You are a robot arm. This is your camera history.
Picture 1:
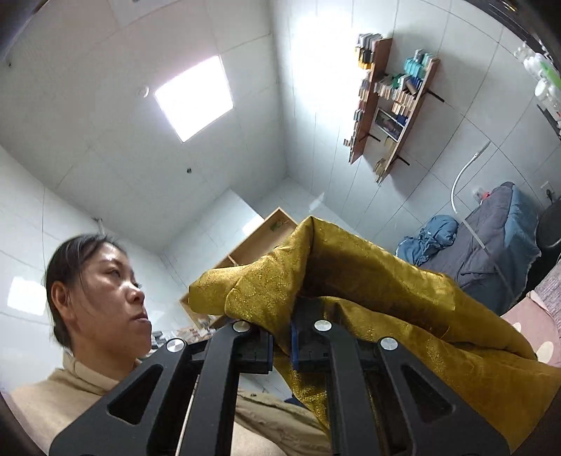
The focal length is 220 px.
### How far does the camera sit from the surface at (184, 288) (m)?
2.49

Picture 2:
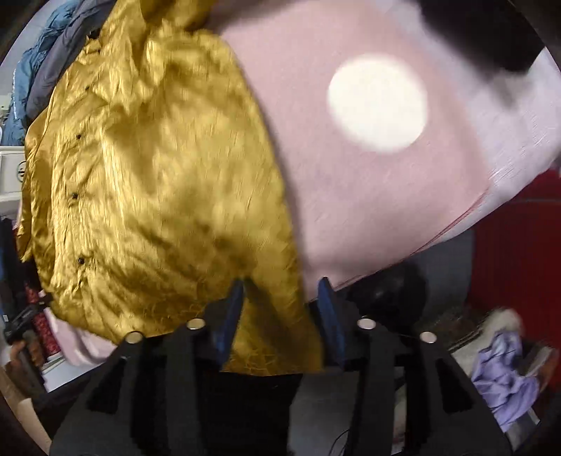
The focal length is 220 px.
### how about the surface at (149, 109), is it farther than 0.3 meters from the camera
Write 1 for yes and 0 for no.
0

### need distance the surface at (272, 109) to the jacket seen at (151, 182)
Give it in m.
0.09

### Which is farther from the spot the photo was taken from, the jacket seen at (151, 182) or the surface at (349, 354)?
jacket seen at (151, 182)

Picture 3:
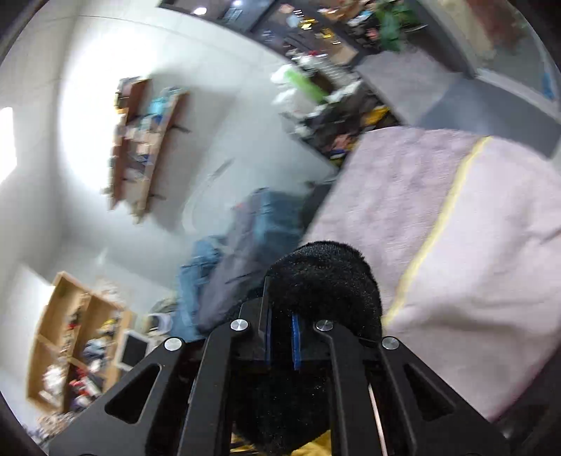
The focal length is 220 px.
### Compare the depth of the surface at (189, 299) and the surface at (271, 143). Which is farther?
surface at (189, 299)

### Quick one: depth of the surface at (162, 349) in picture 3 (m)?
0.06

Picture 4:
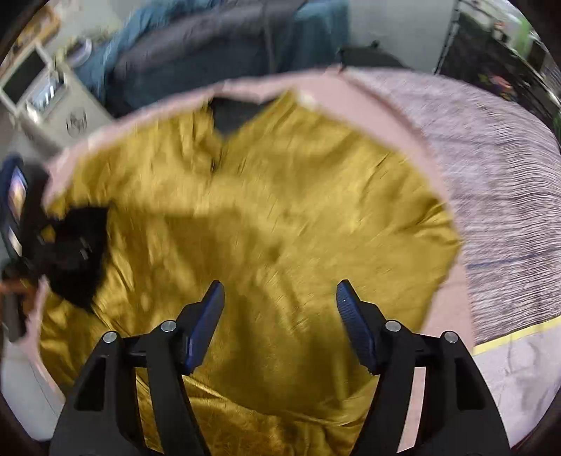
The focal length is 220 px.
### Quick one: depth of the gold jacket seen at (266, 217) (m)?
0.19

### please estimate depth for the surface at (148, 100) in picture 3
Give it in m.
1.13

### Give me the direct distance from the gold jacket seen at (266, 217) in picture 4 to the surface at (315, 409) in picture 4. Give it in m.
0.17

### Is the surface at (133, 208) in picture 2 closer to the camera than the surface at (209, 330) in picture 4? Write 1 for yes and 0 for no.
0

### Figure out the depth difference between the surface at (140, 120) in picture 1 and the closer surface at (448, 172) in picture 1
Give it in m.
0.20

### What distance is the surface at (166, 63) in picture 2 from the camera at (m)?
0.11

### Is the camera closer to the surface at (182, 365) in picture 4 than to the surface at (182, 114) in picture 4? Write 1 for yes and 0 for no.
1

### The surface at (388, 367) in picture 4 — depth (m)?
0.05

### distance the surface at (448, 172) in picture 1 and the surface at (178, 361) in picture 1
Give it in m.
1.84

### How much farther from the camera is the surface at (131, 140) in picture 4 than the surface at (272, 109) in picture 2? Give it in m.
0.16

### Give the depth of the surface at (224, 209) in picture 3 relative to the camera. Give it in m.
1.76

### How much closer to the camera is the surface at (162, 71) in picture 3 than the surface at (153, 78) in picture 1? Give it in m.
0.23

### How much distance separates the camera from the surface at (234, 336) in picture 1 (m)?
0.08

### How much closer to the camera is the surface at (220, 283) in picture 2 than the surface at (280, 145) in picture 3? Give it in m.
1.27

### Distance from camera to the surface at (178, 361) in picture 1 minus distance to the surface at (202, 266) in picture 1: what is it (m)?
-2.49

